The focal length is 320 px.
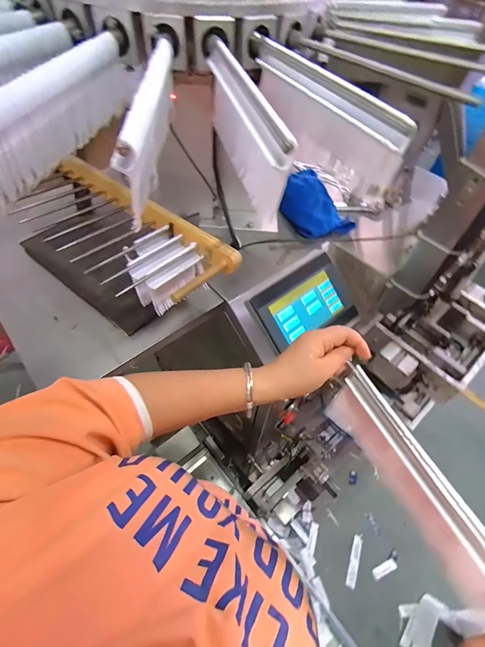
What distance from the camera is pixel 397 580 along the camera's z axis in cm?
112.6

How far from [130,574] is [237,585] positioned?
7.8cm

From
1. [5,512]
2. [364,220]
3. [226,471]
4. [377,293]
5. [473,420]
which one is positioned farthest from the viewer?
[473,420]

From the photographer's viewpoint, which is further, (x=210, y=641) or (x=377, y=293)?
(x=377, y=293)

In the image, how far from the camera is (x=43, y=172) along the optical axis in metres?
0.293

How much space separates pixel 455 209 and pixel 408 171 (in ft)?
0.845

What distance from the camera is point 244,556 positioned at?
27.2 centimetres

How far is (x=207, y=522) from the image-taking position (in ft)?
0.930

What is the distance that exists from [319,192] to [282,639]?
678mm

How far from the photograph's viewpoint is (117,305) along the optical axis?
0.506 m

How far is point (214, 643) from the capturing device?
0.658 feet

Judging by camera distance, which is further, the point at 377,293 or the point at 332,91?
the point at 377,293

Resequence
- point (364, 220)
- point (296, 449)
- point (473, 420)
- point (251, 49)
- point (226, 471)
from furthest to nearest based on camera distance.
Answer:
point (473, 420) > point (226, 471) > point (296, 449) > point (364, 220) > point (251, 49)

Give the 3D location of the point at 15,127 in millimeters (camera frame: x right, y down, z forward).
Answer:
(-169, -146, 240)

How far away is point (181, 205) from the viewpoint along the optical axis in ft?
2.011

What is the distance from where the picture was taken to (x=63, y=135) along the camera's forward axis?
0.304m

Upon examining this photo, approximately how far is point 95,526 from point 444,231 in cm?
55.6

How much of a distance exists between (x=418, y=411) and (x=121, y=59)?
0.989 meters

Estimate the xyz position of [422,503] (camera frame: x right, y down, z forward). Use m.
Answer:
(0.183, 0.183, 0.328)

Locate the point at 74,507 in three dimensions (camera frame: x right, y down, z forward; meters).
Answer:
(-0.114, 0.125, 0.219)

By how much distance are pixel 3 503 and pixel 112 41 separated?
0.418 metres

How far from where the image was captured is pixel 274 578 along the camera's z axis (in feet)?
0.904
